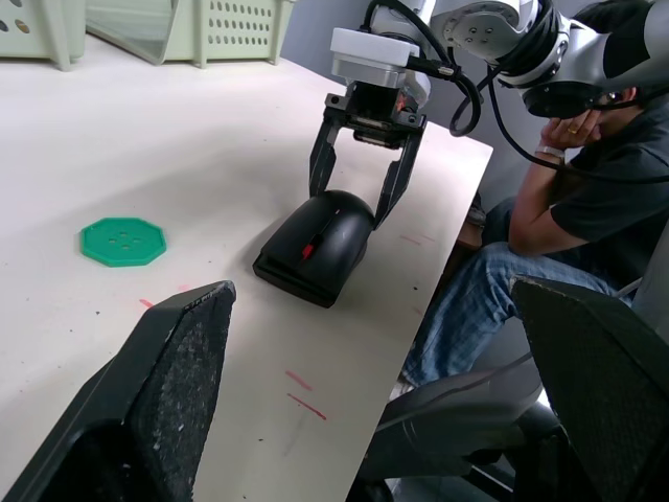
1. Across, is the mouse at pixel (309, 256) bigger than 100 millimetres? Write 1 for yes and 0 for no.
0
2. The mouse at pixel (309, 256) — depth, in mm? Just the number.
259
